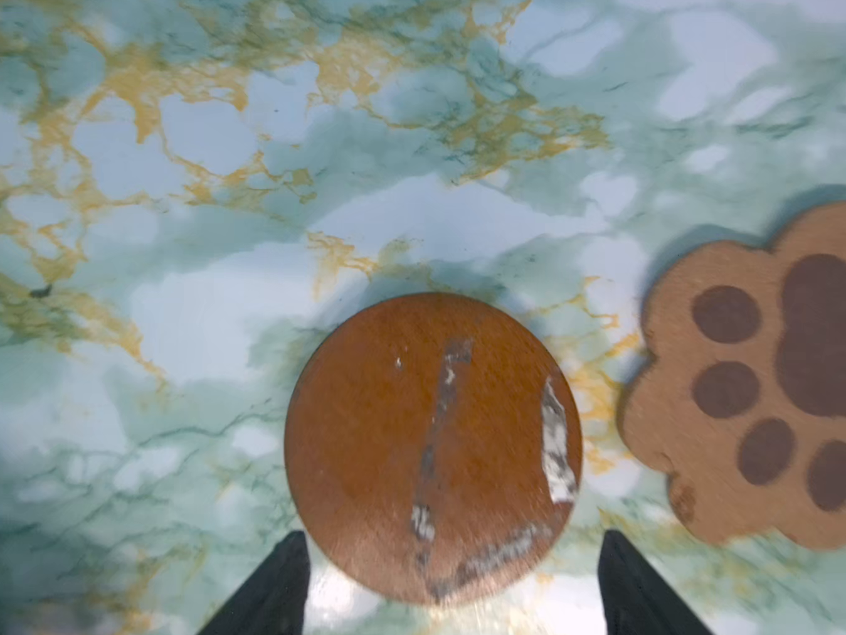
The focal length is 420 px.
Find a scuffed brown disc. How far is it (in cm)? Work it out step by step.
Position in the image: (431, 386)
Edge pixels: (285, 448), (581, 448)
Size in pixels = 581 - 285 = 296 px
Real size ≈ 10.3 cm
Distance = focal length · real size / size in pixels = 420 · 10.3 / 296 = 14.6 cm
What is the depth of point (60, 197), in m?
0.17
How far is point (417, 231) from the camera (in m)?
0.16
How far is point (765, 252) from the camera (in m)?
0.15
